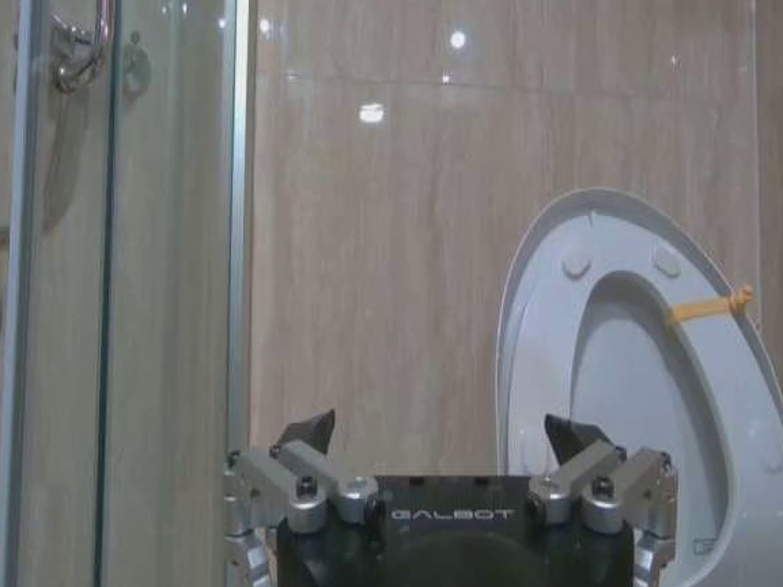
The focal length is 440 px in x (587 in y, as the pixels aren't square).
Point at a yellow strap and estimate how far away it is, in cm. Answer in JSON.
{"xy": [736, 302], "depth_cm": 56.9}
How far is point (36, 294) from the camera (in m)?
0.370
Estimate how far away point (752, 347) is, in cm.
55.0
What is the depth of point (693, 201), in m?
0.878
